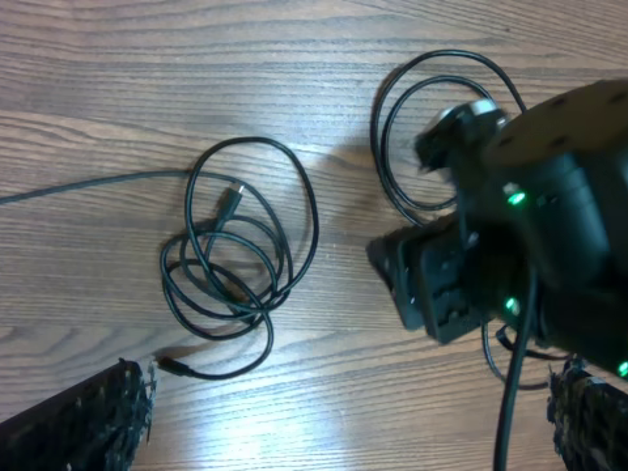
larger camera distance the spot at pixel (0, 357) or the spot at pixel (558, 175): spot at pixel (0, 357)
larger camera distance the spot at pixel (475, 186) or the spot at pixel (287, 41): spot at pixel (287, 41)
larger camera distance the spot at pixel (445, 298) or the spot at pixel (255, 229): spot at pixel (255, 229)
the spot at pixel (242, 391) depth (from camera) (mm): 385
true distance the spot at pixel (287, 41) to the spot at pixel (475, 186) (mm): 214
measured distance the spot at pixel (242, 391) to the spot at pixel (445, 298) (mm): 227
